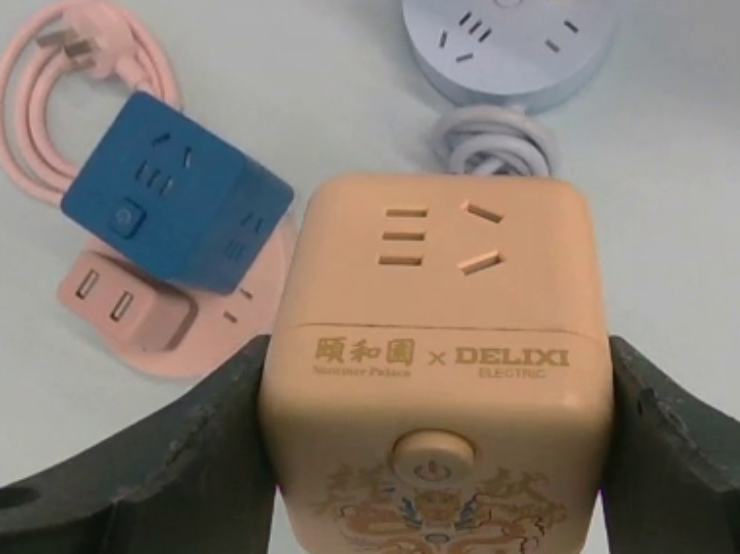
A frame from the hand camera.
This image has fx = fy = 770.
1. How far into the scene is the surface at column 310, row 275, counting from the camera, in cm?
13.2 cm or so.
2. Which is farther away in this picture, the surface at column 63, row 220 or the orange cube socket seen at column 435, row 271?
The surface at column 63, row 220 sits farther back.
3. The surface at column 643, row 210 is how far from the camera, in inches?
Approximately 13.8 in.
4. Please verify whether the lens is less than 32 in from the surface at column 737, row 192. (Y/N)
Y
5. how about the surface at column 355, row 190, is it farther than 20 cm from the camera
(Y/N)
N
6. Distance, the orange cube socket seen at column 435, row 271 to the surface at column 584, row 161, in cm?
Best guess: 25.1 cm.
